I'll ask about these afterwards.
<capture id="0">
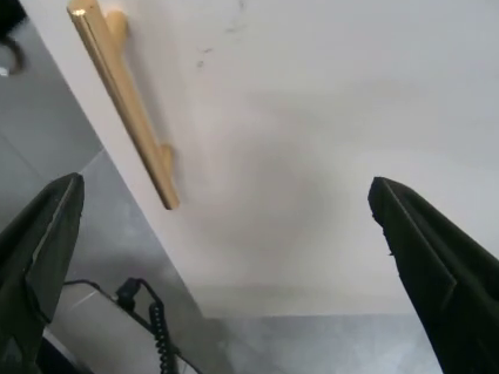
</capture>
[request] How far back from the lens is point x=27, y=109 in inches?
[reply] About 29.4 inches.
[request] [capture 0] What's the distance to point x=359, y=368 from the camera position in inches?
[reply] About 25.8 inches.
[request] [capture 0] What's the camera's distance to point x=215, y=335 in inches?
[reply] About 27.5 inches.
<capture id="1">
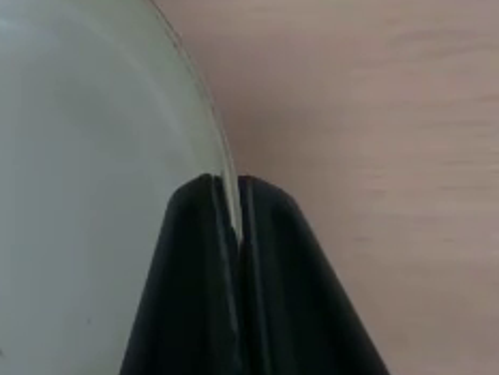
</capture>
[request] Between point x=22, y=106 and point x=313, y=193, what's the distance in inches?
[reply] About 3.7 inches.
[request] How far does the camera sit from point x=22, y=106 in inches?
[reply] About 6.5 inches.
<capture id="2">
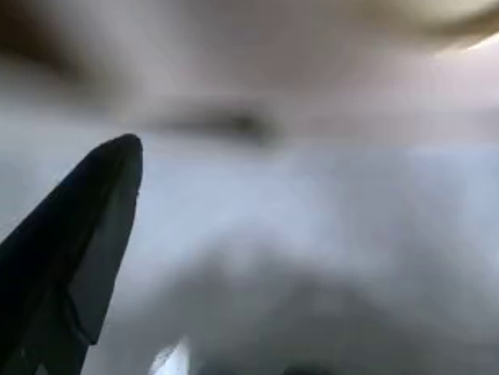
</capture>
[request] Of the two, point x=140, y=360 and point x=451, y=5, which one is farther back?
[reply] Point x=140, y=360.
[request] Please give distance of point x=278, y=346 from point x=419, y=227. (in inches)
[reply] About 9.2 inches.
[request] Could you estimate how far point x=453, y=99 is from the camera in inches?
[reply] About 9.7 inches.
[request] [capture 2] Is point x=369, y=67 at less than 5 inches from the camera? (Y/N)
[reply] N.
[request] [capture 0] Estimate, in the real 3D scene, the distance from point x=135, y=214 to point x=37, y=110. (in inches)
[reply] About 11.9 inches.
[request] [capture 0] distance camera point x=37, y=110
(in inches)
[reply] About 30.1 inches.
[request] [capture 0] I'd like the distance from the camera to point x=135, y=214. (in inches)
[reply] About 32.8 inches.
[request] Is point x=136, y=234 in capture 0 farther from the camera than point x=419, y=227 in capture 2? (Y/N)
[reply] Y.
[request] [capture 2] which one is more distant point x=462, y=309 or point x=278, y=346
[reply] Point x=278, y=346.
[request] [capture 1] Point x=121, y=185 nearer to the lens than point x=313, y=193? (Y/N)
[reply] Y.
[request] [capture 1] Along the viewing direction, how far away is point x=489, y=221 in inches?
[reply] About 8.1 inches.
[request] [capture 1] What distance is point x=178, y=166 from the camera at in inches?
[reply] About 6.0 inches.
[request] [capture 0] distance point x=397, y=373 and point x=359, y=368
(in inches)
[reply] About 2.3 inches.
